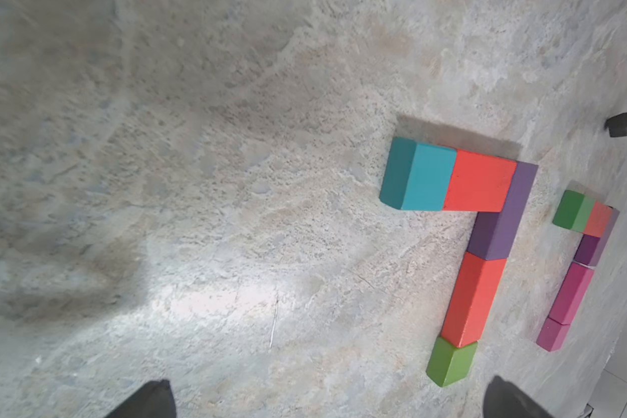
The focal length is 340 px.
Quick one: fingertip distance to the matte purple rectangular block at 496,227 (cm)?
Around 15.3cm, I'd say.
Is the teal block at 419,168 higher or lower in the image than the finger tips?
In the image, the teal block at 419,168 appears higher than the finger tips.
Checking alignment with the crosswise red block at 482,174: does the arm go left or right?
My answer: right.
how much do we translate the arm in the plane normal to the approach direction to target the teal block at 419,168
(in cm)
Adjust 3.9cm right and 3.4cm up.
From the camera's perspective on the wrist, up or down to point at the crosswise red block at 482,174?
Up in the wrist-cam view.
